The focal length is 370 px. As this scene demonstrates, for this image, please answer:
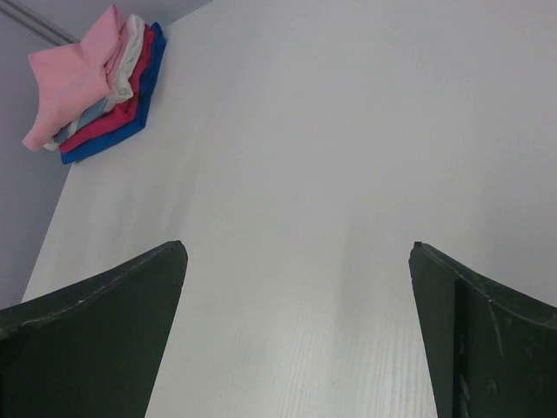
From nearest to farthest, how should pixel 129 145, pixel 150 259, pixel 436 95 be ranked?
pixel 150 259, pixel 436 95, pixel 129 145

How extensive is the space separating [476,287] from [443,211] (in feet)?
0.684

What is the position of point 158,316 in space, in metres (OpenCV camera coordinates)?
(-0.039, 0.036, 0.128)

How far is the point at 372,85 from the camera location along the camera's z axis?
1.208ft

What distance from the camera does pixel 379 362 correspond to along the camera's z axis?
276 mm

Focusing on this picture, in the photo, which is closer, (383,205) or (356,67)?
(383,205)

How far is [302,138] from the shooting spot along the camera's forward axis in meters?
0.404

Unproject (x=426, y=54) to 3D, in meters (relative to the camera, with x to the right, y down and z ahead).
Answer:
(0.140, -0.146, 0.341)

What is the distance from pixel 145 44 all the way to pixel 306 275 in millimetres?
560

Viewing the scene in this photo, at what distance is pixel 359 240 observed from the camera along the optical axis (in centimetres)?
32.0

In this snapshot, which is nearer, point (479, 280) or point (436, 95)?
point (479, 280)

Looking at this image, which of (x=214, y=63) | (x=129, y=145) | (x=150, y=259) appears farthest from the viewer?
(x=129, y=145)

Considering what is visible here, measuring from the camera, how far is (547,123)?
0.254 metres

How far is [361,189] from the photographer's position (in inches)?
13.21

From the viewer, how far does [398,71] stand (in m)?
0.354

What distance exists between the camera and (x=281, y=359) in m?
0.331

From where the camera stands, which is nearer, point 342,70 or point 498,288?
point 498,288

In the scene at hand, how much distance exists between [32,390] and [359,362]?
9.96 inches

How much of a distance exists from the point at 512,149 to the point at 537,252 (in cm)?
8.0

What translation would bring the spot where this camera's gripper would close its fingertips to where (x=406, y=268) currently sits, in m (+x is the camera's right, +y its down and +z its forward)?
(0.094, 0.030, 0.137)

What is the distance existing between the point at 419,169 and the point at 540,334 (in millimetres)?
264

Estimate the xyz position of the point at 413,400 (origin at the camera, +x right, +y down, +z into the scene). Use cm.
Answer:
(9.5, 13.3, 25.3)

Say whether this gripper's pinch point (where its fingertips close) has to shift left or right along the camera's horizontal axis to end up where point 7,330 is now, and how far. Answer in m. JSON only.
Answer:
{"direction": "left", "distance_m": 0.053}

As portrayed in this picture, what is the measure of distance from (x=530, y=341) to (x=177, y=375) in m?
0.404

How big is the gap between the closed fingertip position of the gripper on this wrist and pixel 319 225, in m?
0.204

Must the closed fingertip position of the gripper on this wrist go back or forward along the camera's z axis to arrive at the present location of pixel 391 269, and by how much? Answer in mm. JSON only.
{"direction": "forward", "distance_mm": 144}

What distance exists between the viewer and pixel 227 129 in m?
0.495
